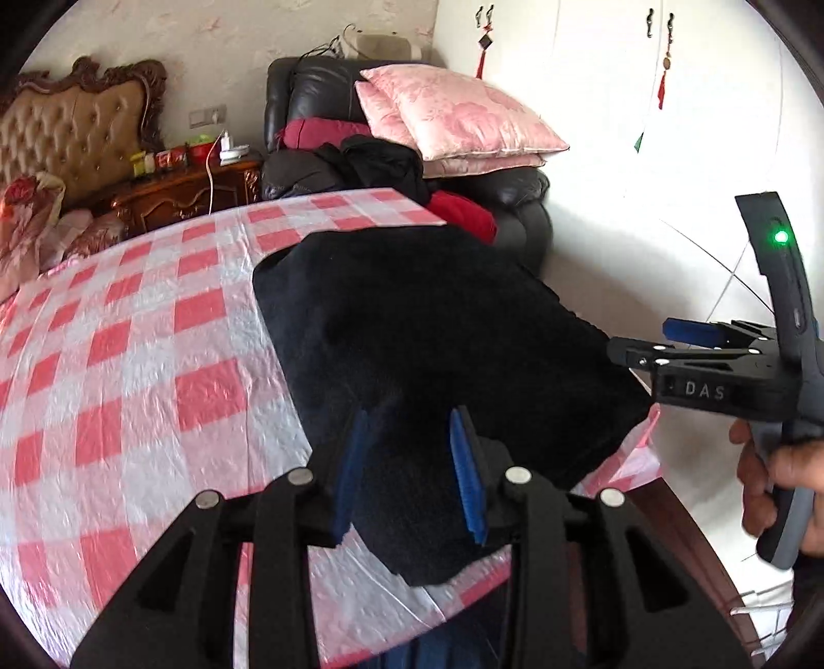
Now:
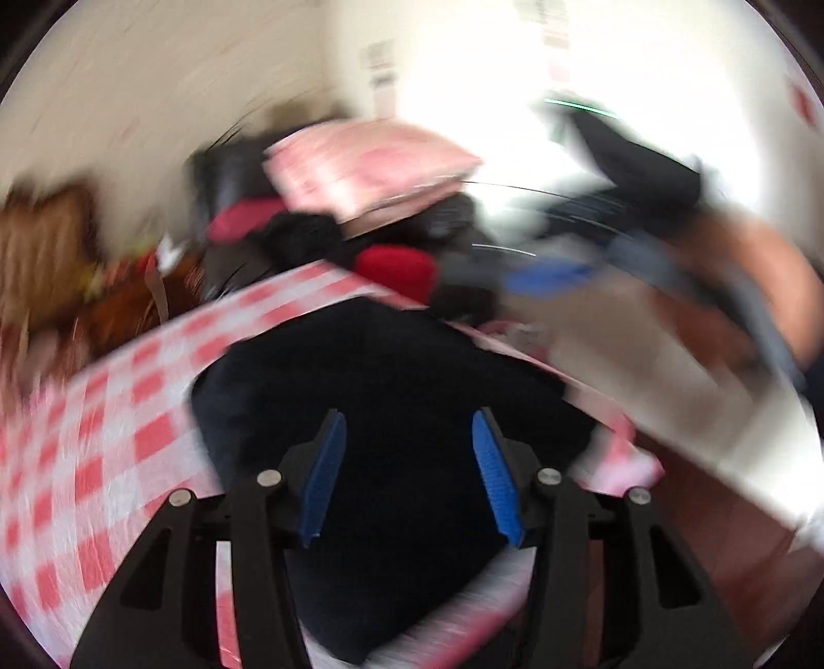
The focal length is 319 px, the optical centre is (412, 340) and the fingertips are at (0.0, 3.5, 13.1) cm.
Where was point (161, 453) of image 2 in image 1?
[207, 326]
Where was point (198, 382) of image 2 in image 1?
[261, 264]
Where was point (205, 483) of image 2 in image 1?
[260, 364]
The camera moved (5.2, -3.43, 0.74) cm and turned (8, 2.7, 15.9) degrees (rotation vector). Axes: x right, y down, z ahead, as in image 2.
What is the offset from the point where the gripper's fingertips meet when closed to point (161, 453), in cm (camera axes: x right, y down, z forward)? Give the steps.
In image 1: (207, 326)
Lens distortion: too large to triangulate
Depth by eye ~ 20.6 cm
Right of the camera ~ -22.4 cm
Down from the camera ~ 10.1 cm
Offset = (right, down, depth) - fingertips = (-22.4, 10.1, 20.6) - (0.0, 3.5, 13.1) = (-22.4, 6.6, 7.5) cm
Between the fingers? no
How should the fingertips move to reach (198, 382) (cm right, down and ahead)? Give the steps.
In image 1: (261, 264)
Lens distortion: too large to triangulate
Depth by eye ~ 25.6 cm
Right of the camera ~ -20.7 cm
Down from the camera ~ 4.1 cm
Offset = (right, down, depth) - fingertips = (-20.7, 4.1, 25.6) - (0.0, 3.5, 13.1) = (-20.7, 0.6, 12.5) cm
Between the fingers? no
